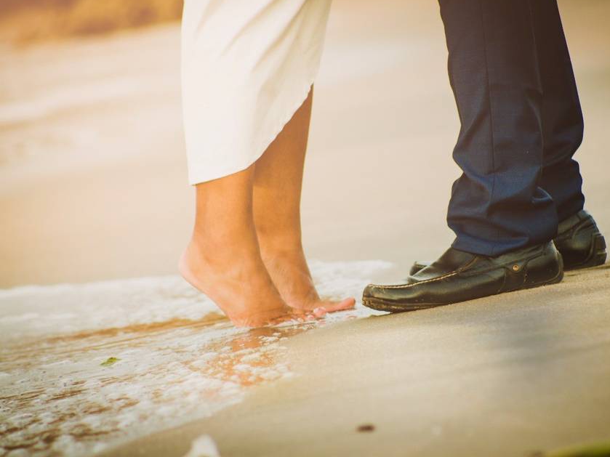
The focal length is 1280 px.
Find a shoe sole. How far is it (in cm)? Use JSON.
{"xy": [422, 306], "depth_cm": 181.4}
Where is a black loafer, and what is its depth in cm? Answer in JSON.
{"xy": [468, 278], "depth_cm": 180.6}
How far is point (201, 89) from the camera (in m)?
1.873
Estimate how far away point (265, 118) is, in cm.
188.0
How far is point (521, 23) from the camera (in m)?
1.790
